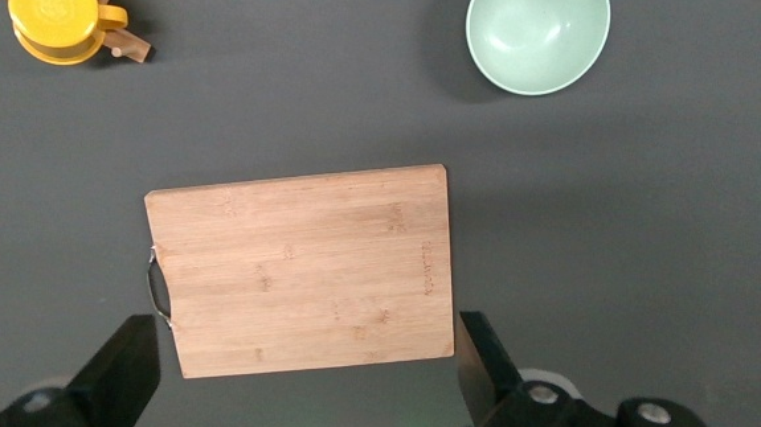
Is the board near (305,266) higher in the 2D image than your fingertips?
Yes.
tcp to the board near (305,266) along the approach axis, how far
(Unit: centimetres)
Estimated 40.7 cm.
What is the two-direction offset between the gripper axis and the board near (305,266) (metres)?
Shift 0.031 m left and 0.103 m down.
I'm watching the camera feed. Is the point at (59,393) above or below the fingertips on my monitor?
In the photo, the point at (59,393) is below the fingertips.
